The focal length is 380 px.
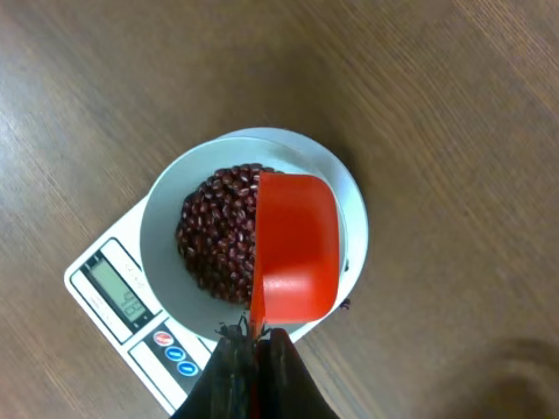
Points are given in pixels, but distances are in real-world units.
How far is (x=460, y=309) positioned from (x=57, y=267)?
32.3 cm

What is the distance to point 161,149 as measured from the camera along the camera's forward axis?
0.983 feet

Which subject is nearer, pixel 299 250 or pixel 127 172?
pixel 299 250

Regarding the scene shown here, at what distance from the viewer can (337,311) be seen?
0.297 meters

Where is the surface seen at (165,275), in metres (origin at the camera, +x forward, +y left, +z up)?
(0.229, 0.070, -0.040)

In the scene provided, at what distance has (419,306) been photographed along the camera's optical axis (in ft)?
0.969

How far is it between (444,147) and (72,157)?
296 mm

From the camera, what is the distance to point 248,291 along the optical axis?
0.252 metres

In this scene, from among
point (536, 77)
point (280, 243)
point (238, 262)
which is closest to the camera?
point (280, 243)

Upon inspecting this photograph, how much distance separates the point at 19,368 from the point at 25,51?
10.42 inches

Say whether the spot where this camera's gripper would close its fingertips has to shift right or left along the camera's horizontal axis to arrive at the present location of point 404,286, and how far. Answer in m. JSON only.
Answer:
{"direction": "right", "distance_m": 0.101}

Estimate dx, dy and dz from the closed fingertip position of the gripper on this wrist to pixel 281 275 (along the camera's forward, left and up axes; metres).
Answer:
(0.022, -0.005, 0.014)

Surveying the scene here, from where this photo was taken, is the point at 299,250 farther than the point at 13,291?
No

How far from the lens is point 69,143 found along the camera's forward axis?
301mm

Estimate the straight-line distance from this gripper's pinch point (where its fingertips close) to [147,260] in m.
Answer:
0.142

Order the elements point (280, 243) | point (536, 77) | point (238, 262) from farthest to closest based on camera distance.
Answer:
point (536, 77)
point (238, 262)
point (280, 243)

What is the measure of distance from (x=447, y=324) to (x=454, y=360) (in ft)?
0.093

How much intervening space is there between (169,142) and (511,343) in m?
0.308

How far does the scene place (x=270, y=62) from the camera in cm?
29.8

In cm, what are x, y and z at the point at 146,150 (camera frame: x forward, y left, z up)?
(30.0, 10.8, 4.7)

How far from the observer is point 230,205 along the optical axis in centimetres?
24.6

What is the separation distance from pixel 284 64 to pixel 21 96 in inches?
8.65

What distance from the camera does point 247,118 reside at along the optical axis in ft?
0.978

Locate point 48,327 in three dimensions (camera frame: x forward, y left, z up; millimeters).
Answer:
(303, 192, -98)

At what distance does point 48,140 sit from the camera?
302 mm

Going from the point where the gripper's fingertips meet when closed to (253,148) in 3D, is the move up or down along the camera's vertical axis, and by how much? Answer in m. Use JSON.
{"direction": "up", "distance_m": 0.071}
